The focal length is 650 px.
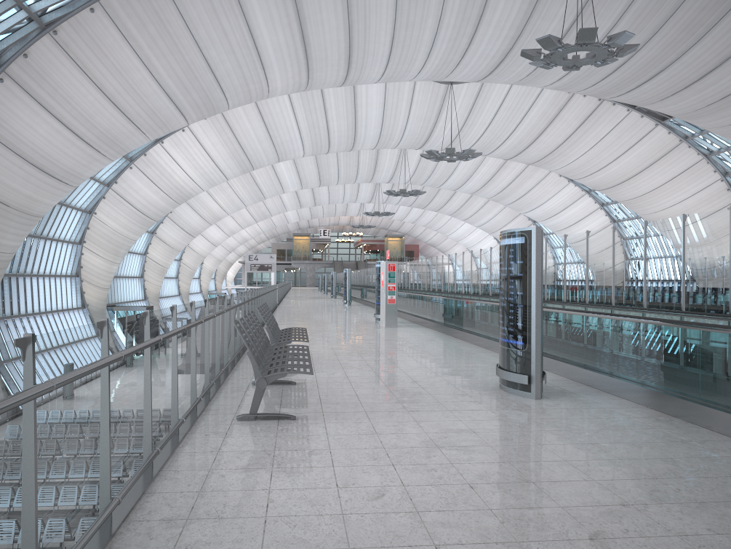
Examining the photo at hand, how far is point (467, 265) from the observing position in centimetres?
1985

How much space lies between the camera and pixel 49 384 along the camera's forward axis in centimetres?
240

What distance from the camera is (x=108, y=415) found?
133 inches

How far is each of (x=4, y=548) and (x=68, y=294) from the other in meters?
45.0

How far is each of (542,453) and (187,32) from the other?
24.6 metres

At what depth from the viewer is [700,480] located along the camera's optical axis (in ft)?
13.7

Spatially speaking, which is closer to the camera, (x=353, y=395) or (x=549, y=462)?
(x=549, y=462)

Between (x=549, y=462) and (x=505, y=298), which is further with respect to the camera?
(x=505, y=298)

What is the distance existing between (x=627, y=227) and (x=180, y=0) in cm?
2002

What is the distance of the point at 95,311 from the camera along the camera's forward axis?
153 ft

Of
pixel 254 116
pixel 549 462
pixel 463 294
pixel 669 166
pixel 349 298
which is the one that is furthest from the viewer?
pixel 669 166

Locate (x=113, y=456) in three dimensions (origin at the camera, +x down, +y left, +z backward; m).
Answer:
(1.02, 1.42, -3.63)

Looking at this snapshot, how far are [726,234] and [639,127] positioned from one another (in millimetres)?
41098

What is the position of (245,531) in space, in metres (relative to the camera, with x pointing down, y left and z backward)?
(1.31, 0.61, -3.28)

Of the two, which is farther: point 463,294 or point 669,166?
point 669,166

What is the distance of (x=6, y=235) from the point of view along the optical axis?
2884cm

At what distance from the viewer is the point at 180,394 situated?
5738mm

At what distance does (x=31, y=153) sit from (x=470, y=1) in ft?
63.1

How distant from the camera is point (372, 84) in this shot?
4206 cm

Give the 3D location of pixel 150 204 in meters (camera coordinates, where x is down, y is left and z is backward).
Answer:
(-4.93, 15.24, -45.84)

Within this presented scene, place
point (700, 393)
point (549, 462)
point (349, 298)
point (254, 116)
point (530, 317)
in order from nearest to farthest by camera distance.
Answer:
point (549, 462) < point (700, 393) < point (530, 317) < point (349, 298) < point (254, 116)

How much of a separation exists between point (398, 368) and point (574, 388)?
262 centimetres

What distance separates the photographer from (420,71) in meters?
32.4
